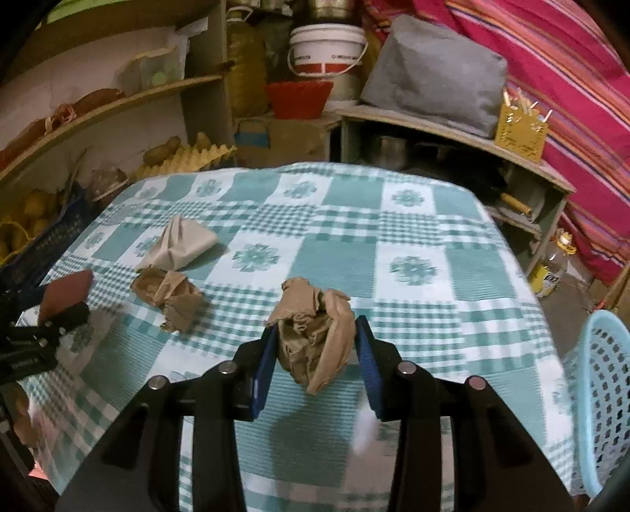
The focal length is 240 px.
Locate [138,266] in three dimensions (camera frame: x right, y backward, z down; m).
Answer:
(-0.204, -0.224, 0.010)

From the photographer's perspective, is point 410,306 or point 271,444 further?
point 410,306

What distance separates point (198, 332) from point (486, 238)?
13.46 inches

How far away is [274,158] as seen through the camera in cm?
69.9

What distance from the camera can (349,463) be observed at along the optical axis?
0.105m

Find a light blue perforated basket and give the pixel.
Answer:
[602, 397]

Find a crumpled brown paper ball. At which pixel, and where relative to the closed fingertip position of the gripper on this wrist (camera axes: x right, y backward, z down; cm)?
[315,334], offset (-0.2, 3.1, -0.4)

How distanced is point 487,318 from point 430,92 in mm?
696

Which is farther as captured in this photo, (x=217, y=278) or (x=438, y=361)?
(x=217, y=278)

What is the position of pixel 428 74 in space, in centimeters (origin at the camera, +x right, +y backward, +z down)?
(33.5, -51.0, -54.8)

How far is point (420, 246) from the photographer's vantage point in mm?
253

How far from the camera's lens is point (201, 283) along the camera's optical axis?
0.715ft

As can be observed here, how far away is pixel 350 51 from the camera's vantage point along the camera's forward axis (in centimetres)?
64.1

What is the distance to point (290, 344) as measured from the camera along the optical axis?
0.328ft

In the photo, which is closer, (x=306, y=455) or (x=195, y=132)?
(x=306, y=455)

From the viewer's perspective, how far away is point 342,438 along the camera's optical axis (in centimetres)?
11.8

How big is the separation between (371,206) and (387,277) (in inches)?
5.16

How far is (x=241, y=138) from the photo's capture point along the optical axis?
714 millimetres

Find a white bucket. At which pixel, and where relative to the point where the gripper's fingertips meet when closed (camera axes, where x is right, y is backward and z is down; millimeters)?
(326, 49), offset (36, -500, -784)

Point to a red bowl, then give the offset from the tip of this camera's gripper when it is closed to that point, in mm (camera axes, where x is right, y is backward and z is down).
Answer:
[299,98], offset (-54, -493, -521)

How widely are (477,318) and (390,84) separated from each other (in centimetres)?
82.9
